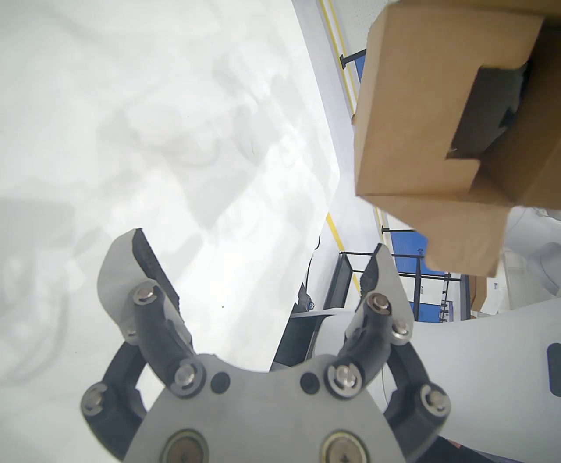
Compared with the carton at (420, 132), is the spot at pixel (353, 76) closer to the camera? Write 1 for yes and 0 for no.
0

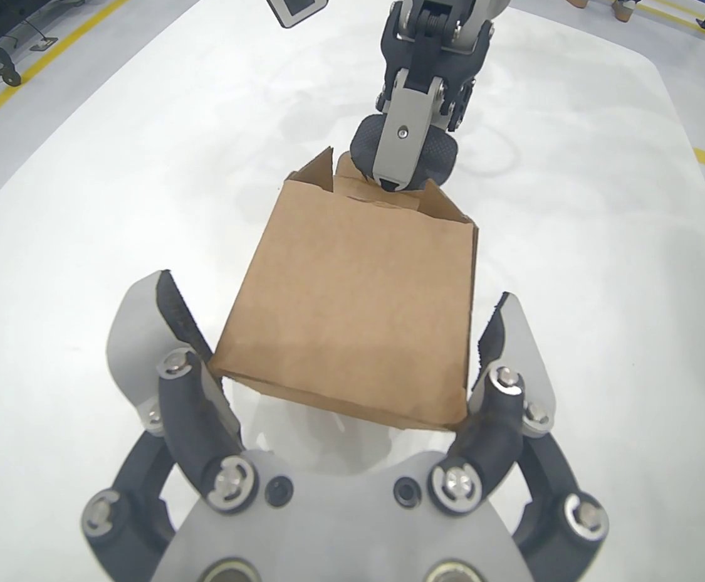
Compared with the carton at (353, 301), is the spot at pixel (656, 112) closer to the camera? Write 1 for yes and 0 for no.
0

